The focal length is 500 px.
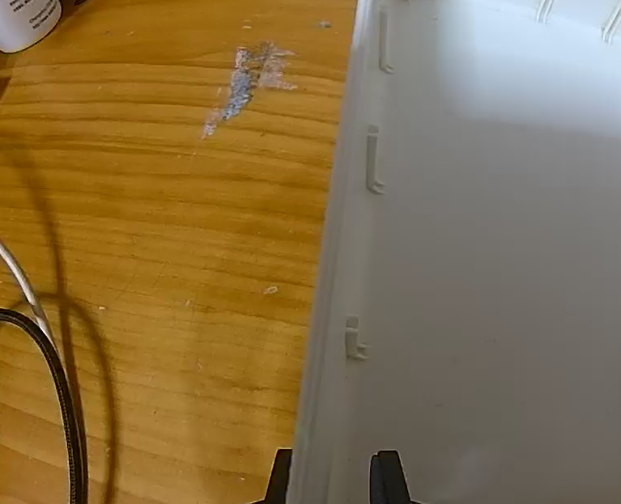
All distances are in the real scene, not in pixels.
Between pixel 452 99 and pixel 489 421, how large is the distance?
125 millimetres

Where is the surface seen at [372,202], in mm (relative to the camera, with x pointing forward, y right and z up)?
(171, 21, 17)

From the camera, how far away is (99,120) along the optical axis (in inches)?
8.05

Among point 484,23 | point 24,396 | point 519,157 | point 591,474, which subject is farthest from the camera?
point 484,23

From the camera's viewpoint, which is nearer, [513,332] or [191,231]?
[513,332]

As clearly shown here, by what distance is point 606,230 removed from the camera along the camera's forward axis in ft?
0.554

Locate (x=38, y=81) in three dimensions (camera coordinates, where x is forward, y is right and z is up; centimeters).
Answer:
(21.8, -13.9, 9.3)

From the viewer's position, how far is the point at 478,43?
0.205 meters

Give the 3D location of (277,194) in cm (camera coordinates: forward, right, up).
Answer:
(18.6, -1.2, 2.2)

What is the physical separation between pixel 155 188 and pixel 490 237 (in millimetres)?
127

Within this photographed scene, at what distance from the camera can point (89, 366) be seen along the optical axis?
16.3cm

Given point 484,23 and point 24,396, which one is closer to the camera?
point 24,396

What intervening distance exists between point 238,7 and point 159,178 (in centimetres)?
10.5

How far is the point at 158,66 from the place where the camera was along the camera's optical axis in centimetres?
21.5

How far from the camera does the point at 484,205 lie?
6.80 inches

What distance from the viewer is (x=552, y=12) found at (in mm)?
210

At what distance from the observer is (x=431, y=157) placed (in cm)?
18.0

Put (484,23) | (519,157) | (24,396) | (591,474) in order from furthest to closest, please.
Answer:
(484,23)
(519,157)
(24,396)
(591,474)

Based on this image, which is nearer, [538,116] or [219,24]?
[538,116]

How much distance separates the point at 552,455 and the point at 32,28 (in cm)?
31.0

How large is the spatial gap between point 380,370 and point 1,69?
25.3cm

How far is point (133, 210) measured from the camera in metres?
0.186

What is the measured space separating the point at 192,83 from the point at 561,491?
0.218 m
